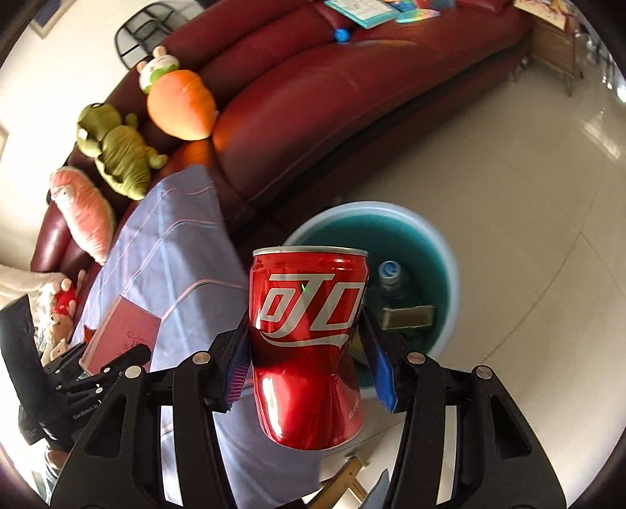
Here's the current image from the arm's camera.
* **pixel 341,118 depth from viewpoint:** 19.8 inches
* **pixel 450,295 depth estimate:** 8.2 inches
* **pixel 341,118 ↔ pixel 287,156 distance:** 6.3 inches
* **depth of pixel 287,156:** 20.5 inches
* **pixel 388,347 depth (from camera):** 3.2 inches
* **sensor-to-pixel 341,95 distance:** 19.1 inches
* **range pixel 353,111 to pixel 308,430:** 23.4 inches
